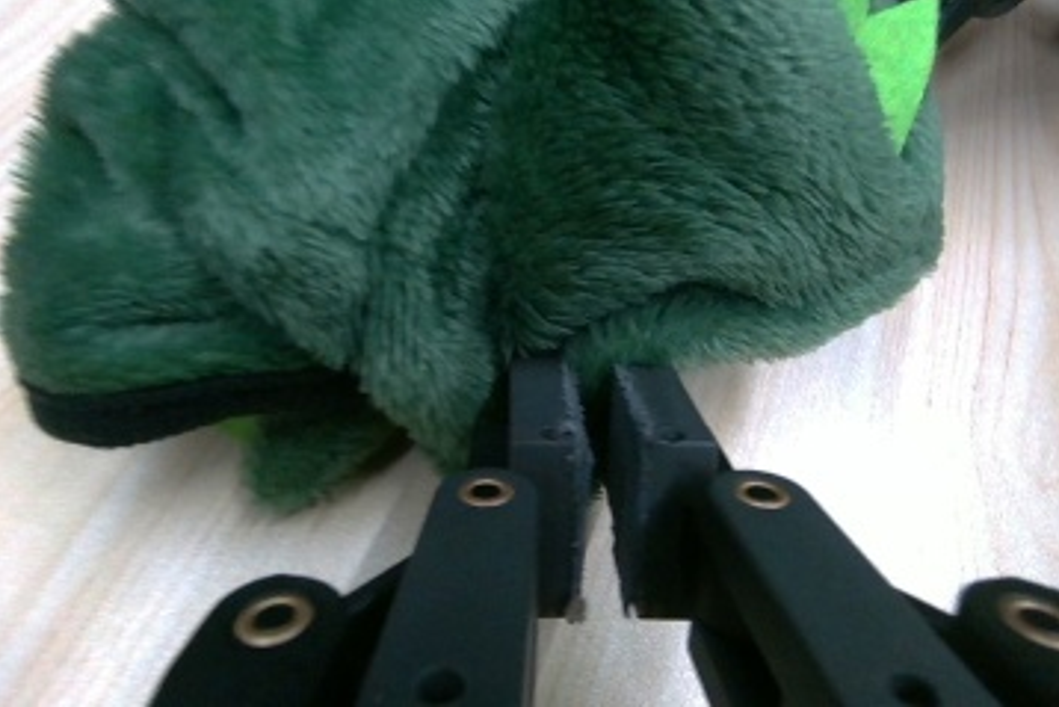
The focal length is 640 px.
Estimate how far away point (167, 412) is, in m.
0.097
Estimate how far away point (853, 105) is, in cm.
9.0
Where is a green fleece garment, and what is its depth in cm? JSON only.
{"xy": [397, 190], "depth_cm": 8.4}
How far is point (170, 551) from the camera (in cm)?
10.8
